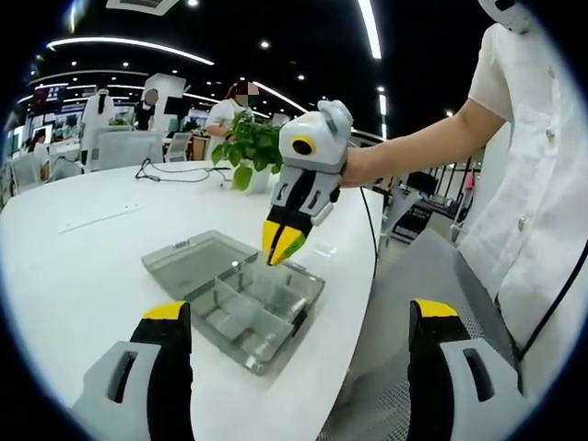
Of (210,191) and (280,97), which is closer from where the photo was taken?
(210,191)

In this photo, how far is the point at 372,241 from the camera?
1.910ft

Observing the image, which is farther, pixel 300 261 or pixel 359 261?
pixel 359 261

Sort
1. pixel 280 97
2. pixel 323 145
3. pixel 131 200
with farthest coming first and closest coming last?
1. pixel 280 97
2. pixel 131 200
3. pixel 323 145

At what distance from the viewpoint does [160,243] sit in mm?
316

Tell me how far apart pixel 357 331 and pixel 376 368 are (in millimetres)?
72

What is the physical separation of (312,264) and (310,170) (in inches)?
8.47

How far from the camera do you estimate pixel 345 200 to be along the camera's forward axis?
1.043 meters

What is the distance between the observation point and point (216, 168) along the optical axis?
104.1 centimetres

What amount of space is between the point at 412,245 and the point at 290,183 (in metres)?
0.279

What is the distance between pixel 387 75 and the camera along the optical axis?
8.719 ft

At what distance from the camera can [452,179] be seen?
3.594m

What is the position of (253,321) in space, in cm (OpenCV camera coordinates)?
(-4.8, 12.1, 20.7)

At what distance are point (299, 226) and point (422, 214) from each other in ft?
9.808

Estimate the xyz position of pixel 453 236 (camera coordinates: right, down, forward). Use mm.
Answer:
(1973, 199, 1798)

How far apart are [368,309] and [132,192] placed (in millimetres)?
741

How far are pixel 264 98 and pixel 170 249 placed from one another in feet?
19.006

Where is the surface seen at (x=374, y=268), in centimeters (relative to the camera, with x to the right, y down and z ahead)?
(19.7, 11.8, 43.8)

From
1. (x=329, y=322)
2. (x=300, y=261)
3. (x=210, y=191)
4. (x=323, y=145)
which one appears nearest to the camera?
(x=323, y=145)

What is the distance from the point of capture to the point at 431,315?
0.236 ft

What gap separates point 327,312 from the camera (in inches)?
10.81

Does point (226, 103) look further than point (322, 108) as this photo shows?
Yes

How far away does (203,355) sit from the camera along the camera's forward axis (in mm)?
159
